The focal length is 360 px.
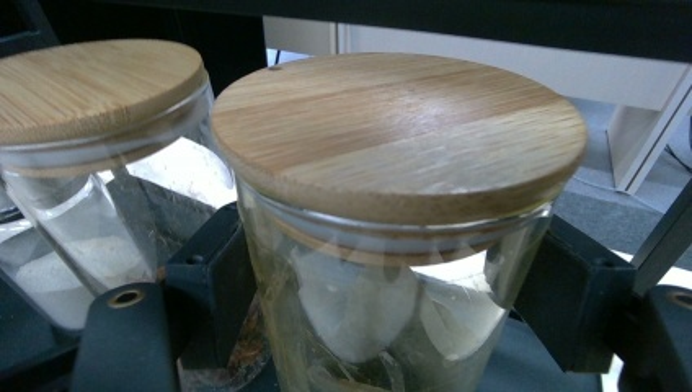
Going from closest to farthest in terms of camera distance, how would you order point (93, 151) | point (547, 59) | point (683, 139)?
point (93, 151), point (547, 59), point (683, 139)

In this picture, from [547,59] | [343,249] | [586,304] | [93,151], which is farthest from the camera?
[547,59]

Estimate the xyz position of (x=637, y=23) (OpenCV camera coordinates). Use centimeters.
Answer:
(9.1, -5.4, 11.0)

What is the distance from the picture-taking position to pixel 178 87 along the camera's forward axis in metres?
0.095

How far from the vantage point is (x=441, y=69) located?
77 mm

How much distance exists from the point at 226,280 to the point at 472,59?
4.653 ft

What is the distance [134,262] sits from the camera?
11.2 cm

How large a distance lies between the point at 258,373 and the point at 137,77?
0.502ft

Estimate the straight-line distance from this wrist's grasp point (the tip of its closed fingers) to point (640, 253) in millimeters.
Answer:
138

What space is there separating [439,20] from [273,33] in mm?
1622

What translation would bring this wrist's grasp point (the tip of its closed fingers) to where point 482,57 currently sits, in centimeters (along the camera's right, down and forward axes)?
(48.7, -50.7, 116.8)

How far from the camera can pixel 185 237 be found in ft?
0.332

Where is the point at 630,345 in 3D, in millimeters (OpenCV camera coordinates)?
(52, 27, 64)

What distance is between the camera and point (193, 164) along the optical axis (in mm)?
110

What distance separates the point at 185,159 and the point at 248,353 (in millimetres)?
112

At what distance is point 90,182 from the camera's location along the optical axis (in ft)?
0.308

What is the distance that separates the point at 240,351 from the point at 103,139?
0.402 ft

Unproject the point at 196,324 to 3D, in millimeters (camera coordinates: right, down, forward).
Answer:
(-29, 25, 69)

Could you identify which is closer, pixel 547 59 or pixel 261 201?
pixel 261 201

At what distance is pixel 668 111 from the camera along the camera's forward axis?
109.5 cm

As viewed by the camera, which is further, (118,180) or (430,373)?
(118,180)

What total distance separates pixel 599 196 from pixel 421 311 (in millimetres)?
1579

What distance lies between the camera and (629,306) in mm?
68

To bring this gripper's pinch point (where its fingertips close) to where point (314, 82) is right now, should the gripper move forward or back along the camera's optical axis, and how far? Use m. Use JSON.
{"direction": "back", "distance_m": 0.043}

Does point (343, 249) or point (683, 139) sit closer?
point (343, 249)

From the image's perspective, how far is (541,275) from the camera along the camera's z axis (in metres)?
0.080

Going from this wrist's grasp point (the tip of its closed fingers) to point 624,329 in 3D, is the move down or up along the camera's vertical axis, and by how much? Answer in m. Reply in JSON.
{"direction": "down", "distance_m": 0.018}
